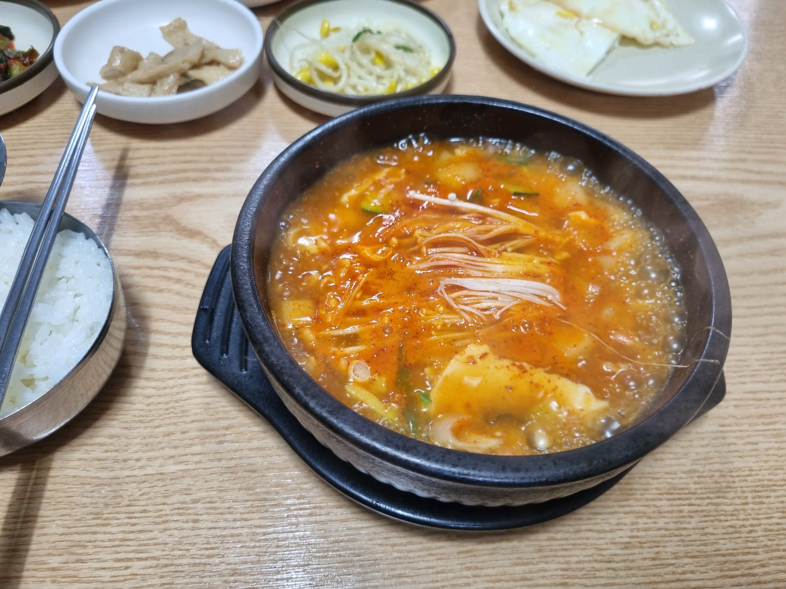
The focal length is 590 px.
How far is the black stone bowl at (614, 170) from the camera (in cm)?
23.8
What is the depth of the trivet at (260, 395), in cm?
26.4
